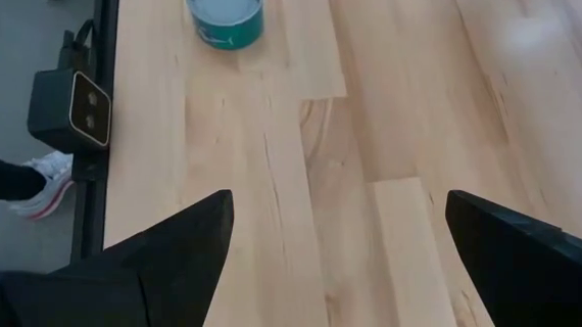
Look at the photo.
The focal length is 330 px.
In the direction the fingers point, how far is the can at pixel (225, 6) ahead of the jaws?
About 20.6 centimeters along the axis.
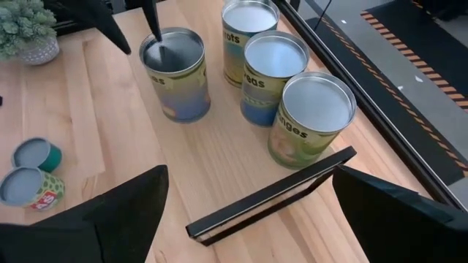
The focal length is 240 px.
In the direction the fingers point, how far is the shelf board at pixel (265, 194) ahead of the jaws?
About 11.0 centimeters along the axis.
